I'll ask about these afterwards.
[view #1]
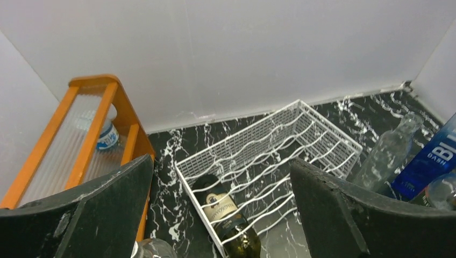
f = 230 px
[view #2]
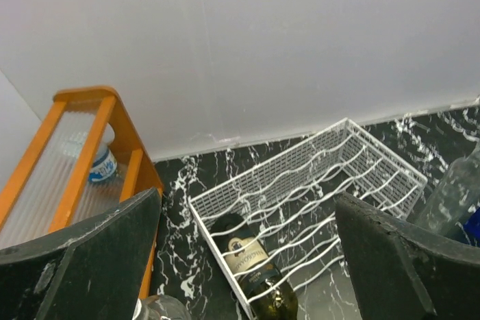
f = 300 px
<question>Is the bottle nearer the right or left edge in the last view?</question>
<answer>Right</answer>
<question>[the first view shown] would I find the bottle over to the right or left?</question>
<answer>Right</answer>
